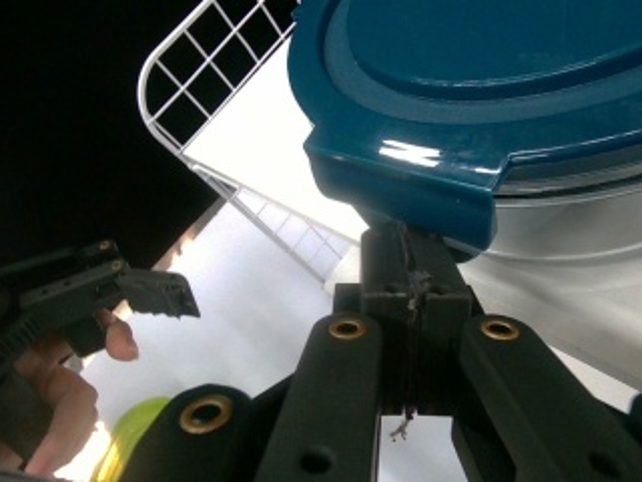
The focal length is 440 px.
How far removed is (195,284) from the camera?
1.717 feet

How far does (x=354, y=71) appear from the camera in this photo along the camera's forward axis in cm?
13.1

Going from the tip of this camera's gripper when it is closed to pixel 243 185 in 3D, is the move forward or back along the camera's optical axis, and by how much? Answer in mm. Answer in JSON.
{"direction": "forward", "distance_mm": 124}

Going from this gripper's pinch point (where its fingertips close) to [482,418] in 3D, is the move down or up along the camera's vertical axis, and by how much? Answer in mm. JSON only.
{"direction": "down", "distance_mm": 20}

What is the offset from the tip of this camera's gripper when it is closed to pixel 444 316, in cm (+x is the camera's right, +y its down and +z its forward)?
(0.5, 0.7, -3.4)

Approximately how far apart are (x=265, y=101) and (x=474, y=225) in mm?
207

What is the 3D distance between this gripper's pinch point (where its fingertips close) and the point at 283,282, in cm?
35.1

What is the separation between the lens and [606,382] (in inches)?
10.17

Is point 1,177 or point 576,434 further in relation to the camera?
point 1,177

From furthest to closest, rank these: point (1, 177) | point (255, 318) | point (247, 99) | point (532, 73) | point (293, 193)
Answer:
1. point (1, 177)
2. point (255, 318)
3. point (247, 99)
4. point (293, 193)
5. point (532, 73)

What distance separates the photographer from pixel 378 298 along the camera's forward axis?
7.9 centimetres

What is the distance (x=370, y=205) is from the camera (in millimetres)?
117

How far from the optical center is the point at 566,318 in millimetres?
289

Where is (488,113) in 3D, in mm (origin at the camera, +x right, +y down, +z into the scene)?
(34, -26, 86)

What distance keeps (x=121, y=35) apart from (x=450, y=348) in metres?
0.94

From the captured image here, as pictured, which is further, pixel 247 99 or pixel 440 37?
pixel 247 99

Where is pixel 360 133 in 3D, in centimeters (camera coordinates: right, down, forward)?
(1.0, -2.6, 10.7)

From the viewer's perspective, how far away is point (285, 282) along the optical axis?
1.489ft

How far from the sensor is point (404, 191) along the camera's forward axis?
9.5cm

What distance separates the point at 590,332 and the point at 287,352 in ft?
0.82

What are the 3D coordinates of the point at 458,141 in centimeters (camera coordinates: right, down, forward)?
(2.8, -2.0, 8.7)

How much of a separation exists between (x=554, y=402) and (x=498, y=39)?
7.4 cm

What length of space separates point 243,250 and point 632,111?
455mm

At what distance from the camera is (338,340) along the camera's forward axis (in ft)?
0.23

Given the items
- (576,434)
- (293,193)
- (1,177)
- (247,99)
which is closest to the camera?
(576,434)

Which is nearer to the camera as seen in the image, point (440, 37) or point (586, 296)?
point (440, 37)

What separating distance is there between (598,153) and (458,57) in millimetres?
37
